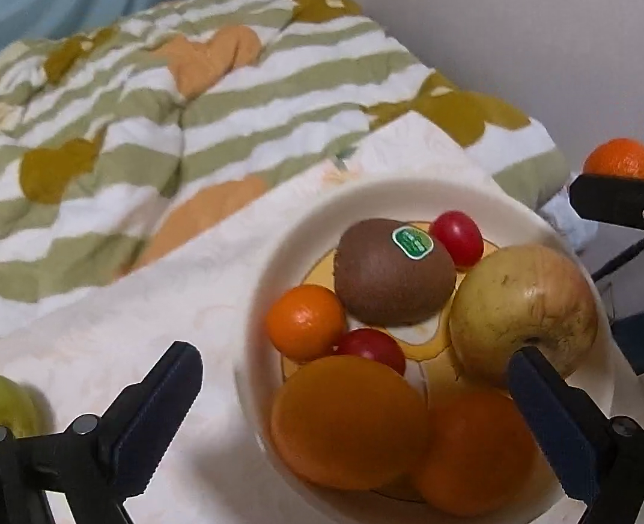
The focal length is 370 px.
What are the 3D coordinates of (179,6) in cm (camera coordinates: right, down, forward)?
(-41.1, -68.5, 78.3)

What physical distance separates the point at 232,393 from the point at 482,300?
12.9 centimetres

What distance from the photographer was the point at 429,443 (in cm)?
13.0

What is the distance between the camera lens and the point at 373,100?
1.892ft

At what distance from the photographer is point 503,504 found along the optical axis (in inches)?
4.62

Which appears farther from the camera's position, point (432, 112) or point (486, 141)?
point (432, 112)

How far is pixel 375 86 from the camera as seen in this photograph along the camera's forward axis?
0.60 meters

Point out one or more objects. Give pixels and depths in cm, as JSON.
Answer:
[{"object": "small mandarin", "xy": [305, 321], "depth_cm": 15.9}, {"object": "kiwi", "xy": [392, 273], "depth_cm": 16.4}, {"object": "white patterned cloth", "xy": [89, 354], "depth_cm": 18.1}, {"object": "white plate", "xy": [263, 354], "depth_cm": 16.7}, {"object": "apple", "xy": [524, 312], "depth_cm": 12.9}]

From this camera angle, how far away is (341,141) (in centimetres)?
44.8

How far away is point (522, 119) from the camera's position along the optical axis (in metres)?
0.43

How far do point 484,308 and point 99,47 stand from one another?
960mm

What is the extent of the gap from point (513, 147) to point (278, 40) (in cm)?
52.4

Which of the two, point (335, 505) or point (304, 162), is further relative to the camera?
point (304, 162)

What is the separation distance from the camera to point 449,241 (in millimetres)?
194

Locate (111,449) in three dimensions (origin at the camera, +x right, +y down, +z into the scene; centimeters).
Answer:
(-4.6, 4.0, 6.2)

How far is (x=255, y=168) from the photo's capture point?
451 mm

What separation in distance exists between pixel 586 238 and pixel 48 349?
80.3 centimetres

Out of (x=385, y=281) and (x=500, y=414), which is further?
(x=385, y=281)
